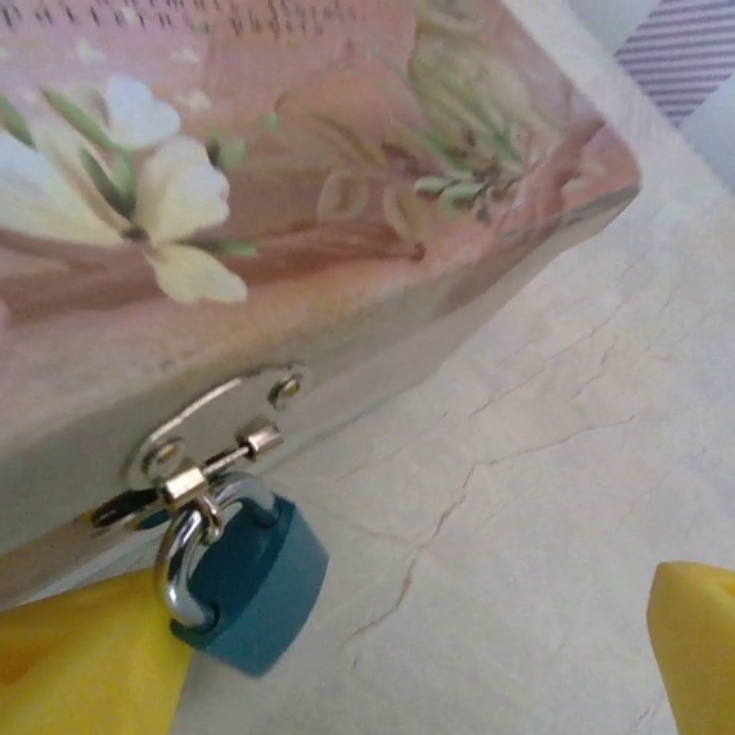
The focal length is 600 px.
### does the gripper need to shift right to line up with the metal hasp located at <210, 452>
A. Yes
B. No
B

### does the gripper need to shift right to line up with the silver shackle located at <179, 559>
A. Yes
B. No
B

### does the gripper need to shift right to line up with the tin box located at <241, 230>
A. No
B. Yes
A

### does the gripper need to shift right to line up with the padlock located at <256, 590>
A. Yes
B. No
B

